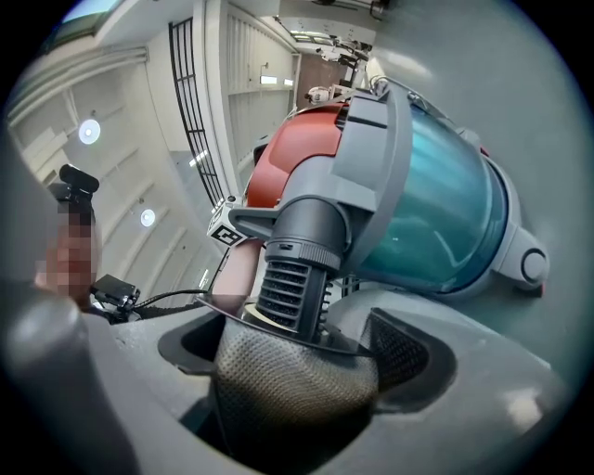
Q1. Relative to the camera, is the spot at pixel (234, 172) farther off than the spot at pixel (192, 236)? True or false?
A1. false

Q2. Camera distance of the spot at pixel (218, 148)? Reply in plain English.
A2. The camera is 257 cm from the spot at pixel (218, 148).

Q3. Give me the depth of the spot at pixel (222, 220). Reply in plain English.
A3. Approximately 26 cm.

